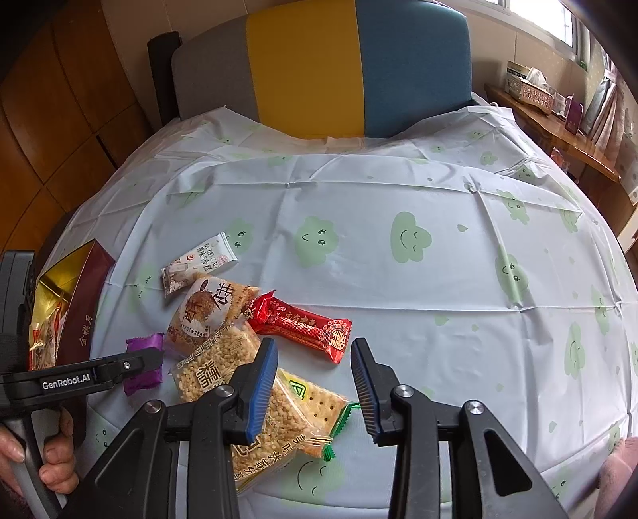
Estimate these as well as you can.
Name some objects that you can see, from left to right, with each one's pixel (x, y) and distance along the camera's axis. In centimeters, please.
1. brown round snack packet: [212, 304], 20.0 cm
2. white snack packet: [216, 252], 24.6 cm
3. red snack packet: [266, 314], 19.8 cm
4. green cracker packet: [329, 411], 14.8 cm

